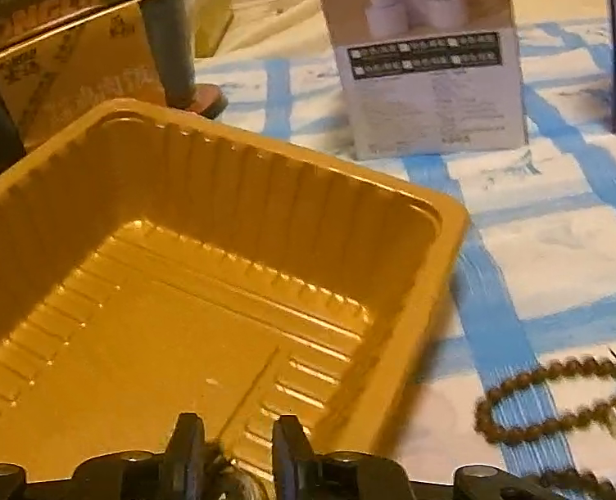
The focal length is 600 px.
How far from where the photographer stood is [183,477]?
91 millimetres

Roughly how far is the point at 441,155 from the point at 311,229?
173mm

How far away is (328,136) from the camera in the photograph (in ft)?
1.738

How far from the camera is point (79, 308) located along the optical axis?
0.299m

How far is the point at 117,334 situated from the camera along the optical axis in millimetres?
291

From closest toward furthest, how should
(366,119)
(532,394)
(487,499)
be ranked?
1. (487,499)
2. (532,394)
3. (366,119)

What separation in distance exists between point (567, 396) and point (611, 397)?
0.79 inches

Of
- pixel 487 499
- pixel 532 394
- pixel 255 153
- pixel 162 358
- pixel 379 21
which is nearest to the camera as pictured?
pixel 487 499

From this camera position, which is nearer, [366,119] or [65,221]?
[65,221]

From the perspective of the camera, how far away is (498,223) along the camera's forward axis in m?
0.359

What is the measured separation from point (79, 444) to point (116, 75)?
241 millimetres

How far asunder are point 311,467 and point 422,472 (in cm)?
14.6

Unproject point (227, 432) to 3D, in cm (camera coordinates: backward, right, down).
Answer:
(-25.5, -3.4, 7.9)

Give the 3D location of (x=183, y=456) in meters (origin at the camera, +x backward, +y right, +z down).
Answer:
(-0.098, -0.021, 0.035)

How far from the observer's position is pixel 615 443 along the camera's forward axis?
216 millimetres

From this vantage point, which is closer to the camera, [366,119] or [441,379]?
[441,379]

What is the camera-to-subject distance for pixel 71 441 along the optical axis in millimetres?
242

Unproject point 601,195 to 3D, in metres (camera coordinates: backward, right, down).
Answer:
(-0.360, 0.188, -0.036)

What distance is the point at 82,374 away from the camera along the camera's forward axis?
0.887ft

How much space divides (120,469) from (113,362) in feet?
0.668

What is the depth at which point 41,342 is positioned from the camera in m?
0.280

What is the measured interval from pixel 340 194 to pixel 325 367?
86 mm

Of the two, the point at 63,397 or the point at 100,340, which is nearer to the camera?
the point at 63,397
